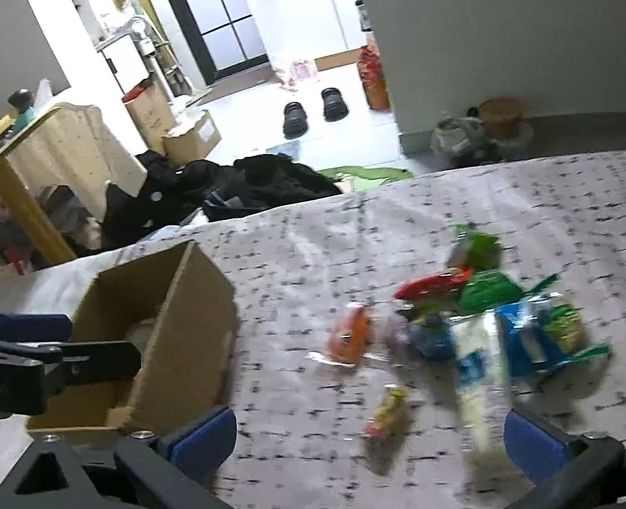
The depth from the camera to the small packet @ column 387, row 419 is 294 mm.
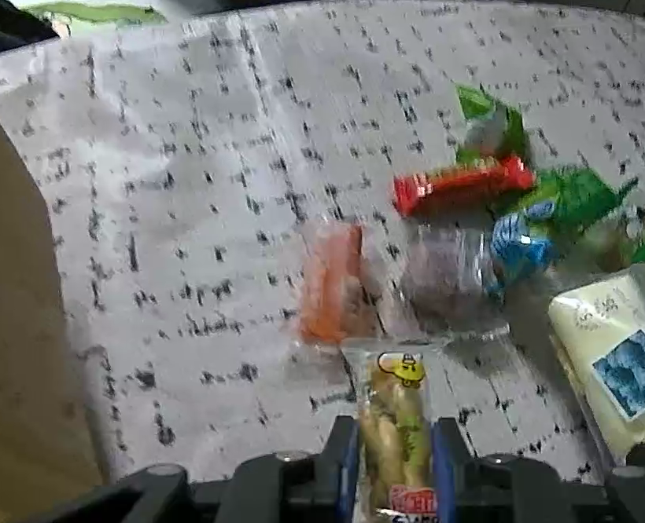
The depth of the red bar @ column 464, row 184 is 284 mm.
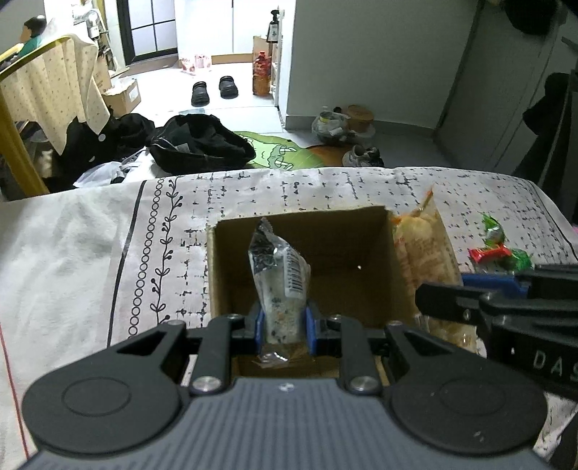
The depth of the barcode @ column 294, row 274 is 141 mm.
